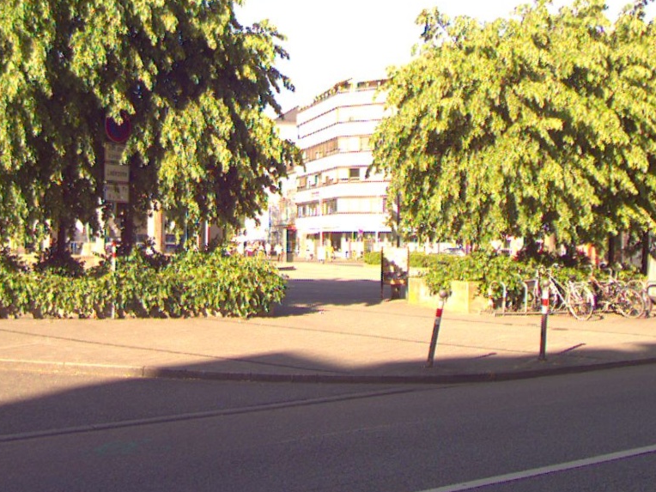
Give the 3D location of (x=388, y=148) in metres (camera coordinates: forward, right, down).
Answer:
(20.48, 1.36, -2.21)

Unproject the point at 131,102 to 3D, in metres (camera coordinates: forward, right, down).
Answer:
(14.91, -3.56, -2.49)

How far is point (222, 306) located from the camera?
16.1 metres

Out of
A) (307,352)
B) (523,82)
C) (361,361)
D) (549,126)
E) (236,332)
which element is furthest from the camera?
(549,126)

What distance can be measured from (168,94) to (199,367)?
657cm

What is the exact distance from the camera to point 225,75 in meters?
16.9

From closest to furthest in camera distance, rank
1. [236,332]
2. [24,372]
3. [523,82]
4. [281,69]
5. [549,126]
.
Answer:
[24,372], [236,332], [281,69], [523,82], [549,126]

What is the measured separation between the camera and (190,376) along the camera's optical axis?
964cm

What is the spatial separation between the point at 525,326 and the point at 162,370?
7552mm

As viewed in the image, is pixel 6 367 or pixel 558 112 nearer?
pixel 6 367

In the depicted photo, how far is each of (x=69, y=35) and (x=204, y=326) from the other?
5.16 meters

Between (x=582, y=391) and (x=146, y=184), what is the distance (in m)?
11.4

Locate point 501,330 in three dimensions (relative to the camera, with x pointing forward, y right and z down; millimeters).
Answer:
(14634, 2780, 1334)

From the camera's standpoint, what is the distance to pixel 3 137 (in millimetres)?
12984

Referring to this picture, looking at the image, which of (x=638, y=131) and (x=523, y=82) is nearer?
(x=523, y=82)

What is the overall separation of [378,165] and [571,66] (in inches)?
185

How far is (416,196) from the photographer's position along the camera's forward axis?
781 inches

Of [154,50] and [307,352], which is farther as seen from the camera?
[154,50]

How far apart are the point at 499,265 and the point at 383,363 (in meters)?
8.64

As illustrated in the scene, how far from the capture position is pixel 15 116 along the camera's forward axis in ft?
42.9

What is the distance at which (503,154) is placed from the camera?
707 inches

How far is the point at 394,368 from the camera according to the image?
10.4 m

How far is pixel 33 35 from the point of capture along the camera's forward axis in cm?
1307
